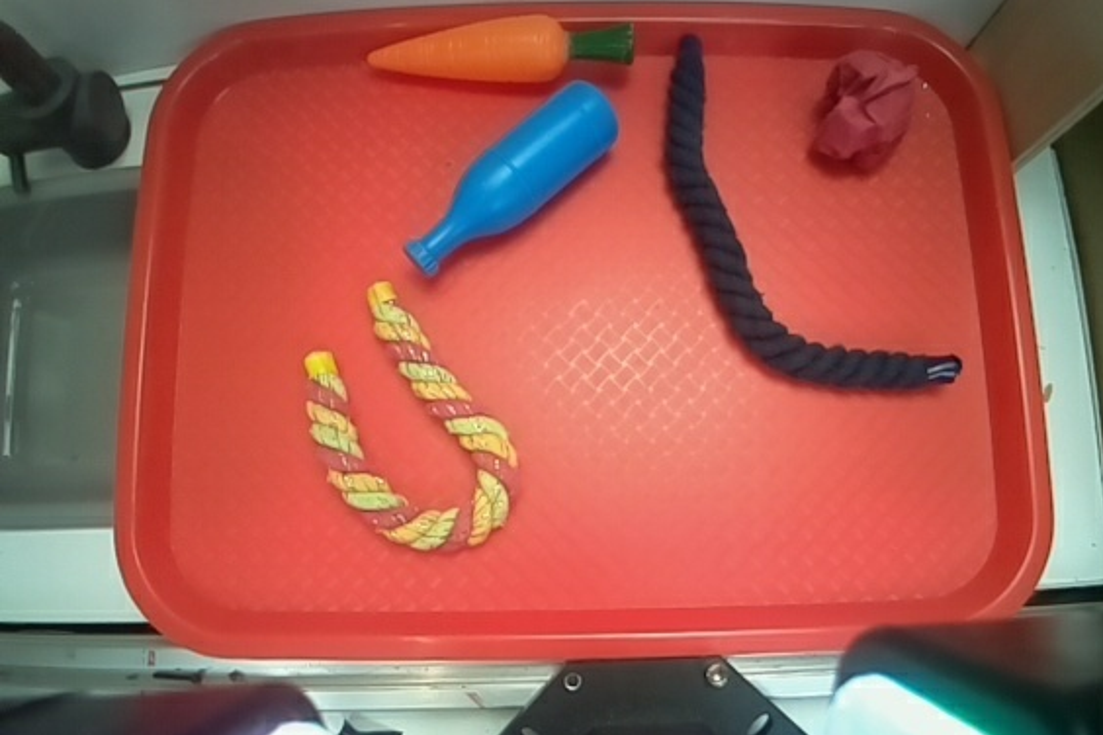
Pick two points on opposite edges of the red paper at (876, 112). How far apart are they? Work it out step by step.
Physical size ~ 4.1 cm
Endpoints: (823, 99), (910, 121)
Size in the image = sqrt((910 - 823)**2 + (121 - 99)**2) = 90 px
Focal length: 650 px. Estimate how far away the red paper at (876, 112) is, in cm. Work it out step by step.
Distance from the camera = focal length * physical size / size in the image = 650 * 4.1 / 90 = 29.6 cm
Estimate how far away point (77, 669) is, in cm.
26.8
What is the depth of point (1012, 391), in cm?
26.9
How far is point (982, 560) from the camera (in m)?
0.27
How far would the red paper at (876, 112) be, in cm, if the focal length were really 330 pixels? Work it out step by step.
Distance from the camera = focal length * physical size / size in the image = 330 * 4.1 / 90 = 15.0 cm
